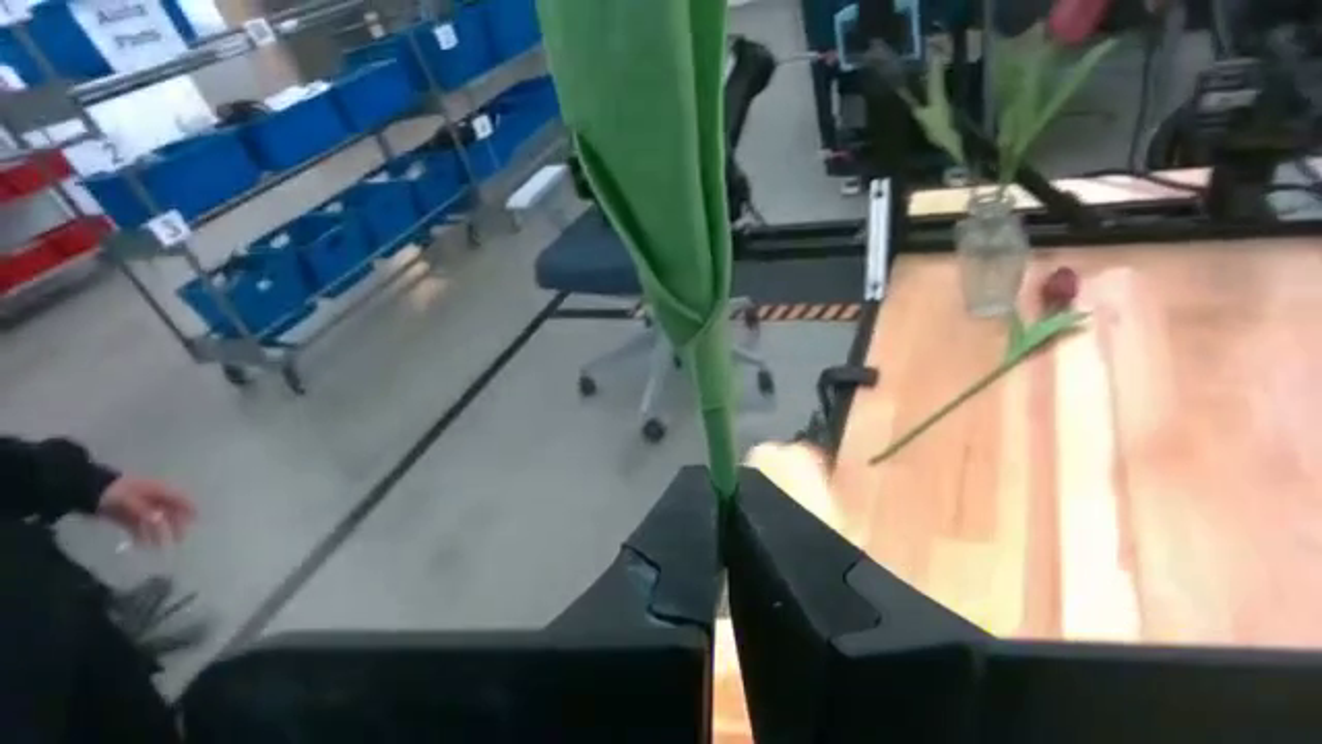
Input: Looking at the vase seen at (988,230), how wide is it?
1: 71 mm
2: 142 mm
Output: 1
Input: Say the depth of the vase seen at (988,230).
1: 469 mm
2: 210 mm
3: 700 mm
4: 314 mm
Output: 3
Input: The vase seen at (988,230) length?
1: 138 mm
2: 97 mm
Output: 1
